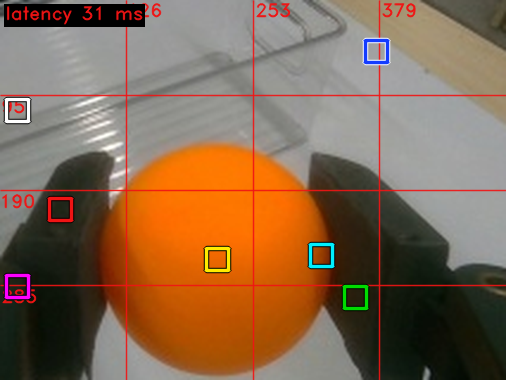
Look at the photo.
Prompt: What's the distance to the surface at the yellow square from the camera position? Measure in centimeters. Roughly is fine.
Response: 7 centimetres

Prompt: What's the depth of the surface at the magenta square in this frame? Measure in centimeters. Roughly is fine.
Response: 6 centimetres

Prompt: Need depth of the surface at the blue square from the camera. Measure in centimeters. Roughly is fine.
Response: 36 centimetres

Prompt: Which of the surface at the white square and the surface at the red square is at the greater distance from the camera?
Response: the surface at the white square

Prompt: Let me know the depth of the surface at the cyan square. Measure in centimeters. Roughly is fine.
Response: 9 centimetres

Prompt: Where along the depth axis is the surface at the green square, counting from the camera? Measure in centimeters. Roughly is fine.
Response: 8 centimetres

